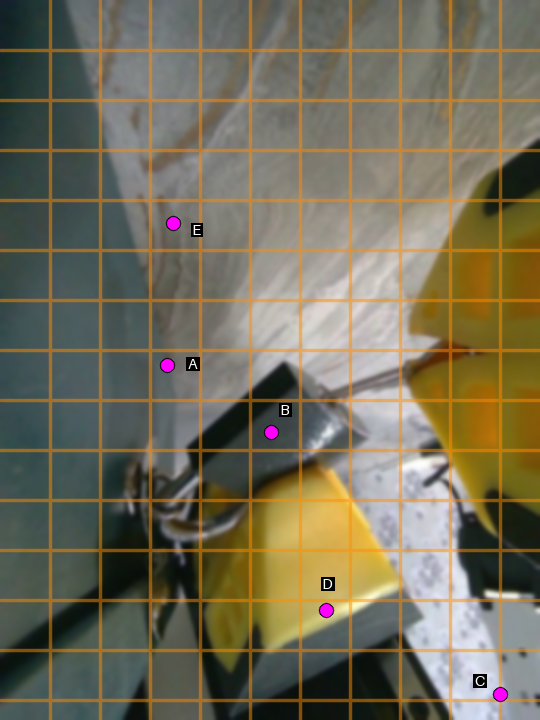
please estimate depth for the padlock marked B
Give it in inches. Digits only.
3.4
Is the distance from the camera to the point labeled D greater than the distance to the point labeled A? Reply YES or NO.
NO
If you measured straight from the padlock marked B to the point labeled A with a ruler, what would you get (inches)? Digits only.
2.9
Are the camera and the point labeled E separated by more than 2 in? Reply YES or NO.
YES
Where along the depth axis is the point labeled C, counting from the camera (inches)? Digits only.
24.7
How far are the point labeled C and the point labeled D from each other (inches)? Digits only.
29.8
